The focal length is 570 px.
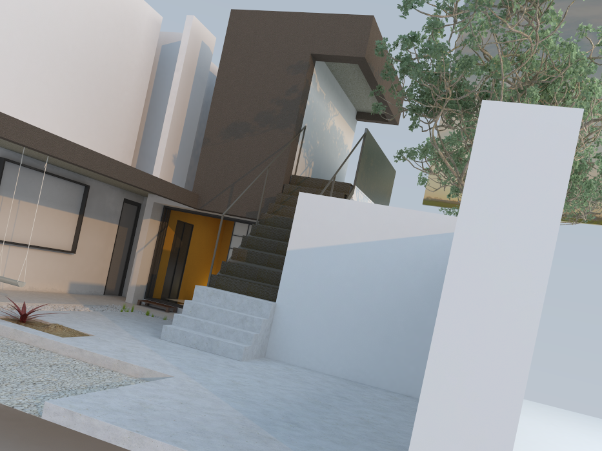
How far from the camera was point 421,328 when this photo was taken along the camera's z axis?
22.5ft

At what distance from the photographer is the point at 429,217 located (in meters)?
7.03

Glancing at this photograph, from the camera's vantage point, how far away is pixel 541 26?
8.30 meters

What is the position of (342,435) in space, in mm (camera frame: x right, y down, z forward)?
(328, 1638, 4337)

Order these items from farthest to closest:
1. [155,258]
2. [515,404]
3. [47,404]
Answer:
[155,258] > [47,404] > [515,404]

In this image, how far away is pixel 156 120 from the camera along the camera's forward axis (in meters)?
12.5

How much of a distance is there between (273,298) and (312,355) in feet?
3.20

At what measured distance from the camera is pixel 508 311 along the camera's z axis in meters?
2.83

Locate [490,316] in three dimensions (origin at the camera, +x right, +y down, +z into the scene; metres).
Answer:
(0.96, 0.46, 2.85)

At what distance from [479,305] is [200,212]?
29.2ft

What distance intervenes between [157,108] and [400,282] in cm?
767

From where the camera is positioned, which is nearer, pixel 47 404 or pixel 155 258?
pixel 47 404

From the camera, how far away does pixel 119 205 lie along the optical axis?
11525 millimetres

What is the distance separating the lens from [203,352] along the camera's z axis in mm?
6772

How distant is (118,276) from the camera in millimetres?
11918

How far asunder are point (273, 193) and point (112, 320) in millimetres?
3631

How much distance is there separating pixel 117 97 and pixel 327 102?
4047 mm

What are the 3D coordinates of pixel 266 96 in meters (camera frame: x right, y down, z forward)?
(-0.62, -2.31, 10.42)

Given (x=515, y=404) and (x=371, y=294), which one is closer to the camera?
(x=515, y=404)

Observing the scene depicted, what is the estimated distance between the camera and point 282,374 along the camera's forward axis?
21.2 ft

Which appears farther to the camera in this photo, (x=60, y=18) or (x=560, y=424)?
(x=560, y=424)

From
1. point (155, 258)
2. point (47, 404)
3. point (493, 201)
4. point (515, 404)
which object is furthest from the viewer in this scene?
point (155, 258)

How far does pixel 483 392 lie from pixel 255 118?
27.2ft
